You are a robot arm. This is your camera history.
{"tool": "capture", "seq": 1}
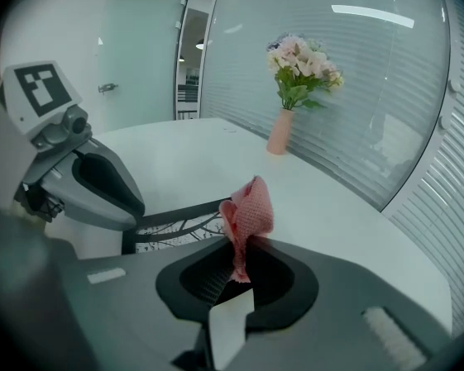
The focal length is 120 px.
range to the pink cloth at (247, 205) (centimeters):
11
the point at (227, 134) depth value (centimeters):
41
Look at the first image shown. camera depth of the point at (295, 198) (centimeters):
21
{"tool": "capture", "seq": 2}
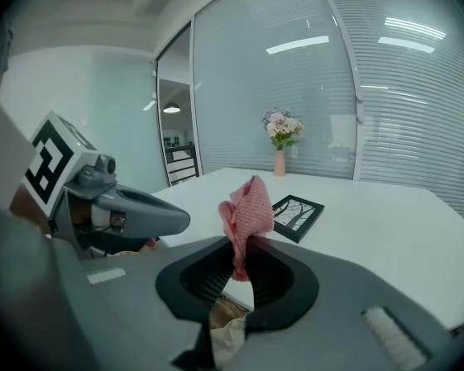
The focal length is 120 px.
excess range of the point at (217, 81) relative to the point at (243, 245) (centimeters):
60
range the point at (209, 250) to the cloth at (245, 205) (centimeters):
5
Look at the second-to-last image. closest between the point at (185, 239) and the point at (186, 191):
point at (185, 239)
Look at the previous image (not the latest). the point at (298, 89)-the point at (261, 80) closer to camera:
point at (298, 89)
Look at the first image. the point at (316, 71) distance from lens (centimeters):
14
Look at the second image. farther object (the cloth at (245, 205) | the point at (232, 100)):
point at (232, 100)
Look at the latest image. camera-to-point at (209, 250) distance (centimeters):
8
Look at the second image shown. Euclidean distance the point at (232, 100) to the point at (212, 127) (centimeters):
25
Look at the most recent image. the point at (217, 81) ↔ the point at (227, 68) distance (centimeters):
12
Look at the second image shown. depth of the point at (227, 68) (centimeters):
61
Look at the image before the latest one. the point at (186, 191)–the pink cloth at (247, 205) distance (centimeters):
12
